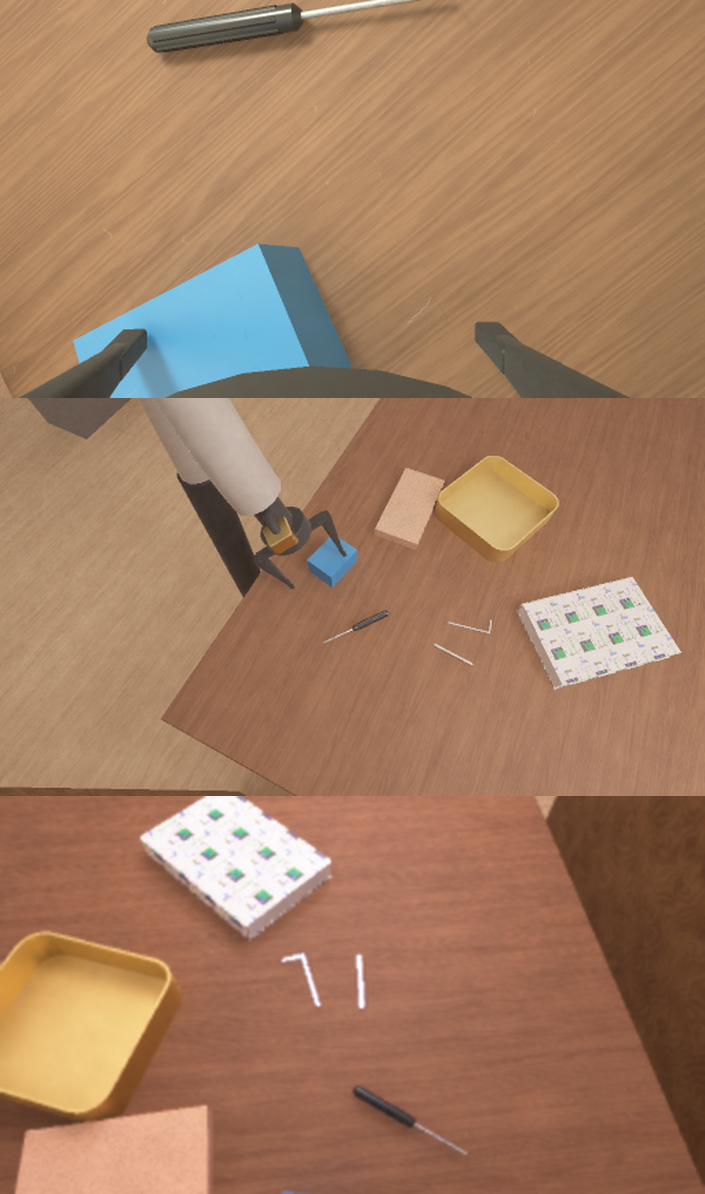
Work out which of the surface at <172, 59> and the block at <221, 330> is closer to the camera.
The block at <221, 330> is closest.
Next, the distance between the block at <221, 330> and the screwdriver at <257, 22>. Give it in centimeters.
The distance is about 12.2 cm.
what's the real distance the surface at <293, 114> to the surface at <164, 37>
Give it in centimeters.
Approximately 6.8 cm.
What is the distance between the surface at <304, 140> and the surface at <23, 231>, measured point to point? Give it in centimeters.
Looks like 14.6 cm.
How far would I have to move to get from the surface at <661, 31> to the surface at <172, 59> in a straight line? Give it in centimeters.
Straight line: 19.4 cm.
